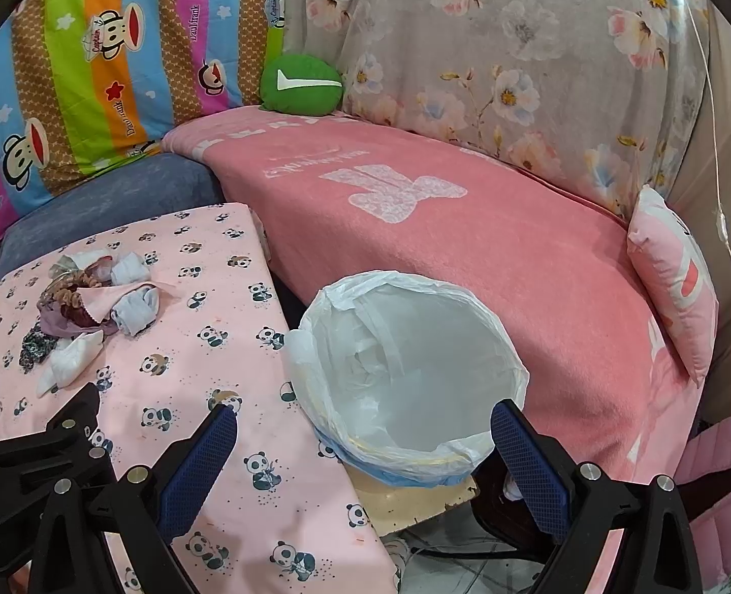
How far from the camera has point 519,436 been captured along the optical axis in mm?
83

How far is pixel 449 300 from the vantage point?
0.393m

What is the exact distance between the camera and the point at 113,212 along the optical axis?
57.4 cm

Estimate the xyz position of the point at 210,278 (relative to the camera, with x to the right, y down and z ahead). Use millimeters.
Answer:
(-211, -28, 393)

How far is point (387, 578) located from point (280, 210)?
1.886 ft

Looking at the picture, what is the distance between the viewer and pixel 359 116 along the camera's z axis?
113.8 centimetres

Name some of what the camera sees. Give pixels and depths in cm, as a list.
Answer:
- bin (415, 366): 48.4 cm

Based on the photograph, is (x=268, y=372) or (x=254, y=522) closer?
(x=254, y=522)

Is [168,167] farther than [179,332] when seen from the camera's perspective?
Yes

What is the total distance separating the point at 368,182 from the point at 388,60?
0.703 meters

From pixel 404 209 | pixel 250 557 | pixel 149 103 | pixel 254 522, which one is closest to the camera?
pixel 250 557

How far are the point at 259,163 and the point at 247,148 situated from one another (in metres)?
0.131

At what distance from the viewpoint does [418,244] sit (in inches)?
17.07

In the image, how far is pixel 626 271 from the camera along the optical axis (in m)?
0.481

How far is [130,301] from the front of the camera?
0.288 meters

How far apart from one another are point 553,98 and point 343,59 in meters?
0.833

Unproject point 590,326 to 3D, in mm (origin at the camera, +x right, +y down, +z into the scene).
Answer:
(310, 34, 354)

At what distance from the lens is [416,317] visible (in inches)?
16.85
